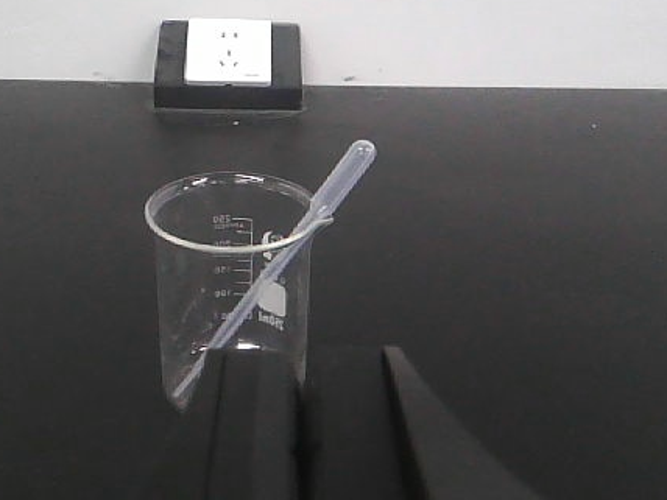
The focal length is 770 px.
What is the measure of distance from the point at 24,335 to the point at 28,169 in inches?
9.44

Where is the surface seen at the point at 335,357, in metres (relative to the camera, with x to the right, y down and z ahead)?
(0.000, 0.015, 0.111)

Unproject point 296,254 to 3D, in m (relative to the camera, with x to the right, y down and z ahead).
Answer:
(-0.016, 0.002, 0.330)

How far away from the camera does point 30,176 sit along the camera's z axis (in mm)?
604

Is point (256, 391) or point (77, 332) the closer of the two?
point (256, 391)

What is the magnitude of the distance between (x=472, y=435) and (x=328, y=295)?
0.14m

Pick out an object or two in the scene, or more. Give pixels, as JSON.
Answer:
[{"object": "transparent chemical", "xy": [228, 290]}, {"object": "clear dropper pipette", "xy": [326, 197]}]

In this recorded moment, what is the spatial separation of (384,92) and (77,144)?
1.117 ft

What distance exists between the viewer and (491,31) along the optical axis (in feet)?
2.77

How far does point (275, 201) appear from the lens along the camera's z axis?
0.35 meters

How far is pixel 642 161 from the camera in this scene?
687mm

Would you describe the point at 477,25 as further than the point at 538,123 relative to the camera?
Yes

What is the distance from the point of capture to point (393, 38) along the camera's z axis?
0.84 m

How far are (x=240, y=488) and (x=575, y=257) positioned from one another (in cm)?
47.7

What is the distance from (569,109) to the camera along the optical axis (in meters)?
0.81

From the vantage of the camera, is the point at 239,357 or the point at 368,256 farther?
the point at 368,256

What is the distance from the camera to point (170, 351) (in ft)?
1.16

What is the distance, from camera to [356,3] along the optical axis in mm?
816
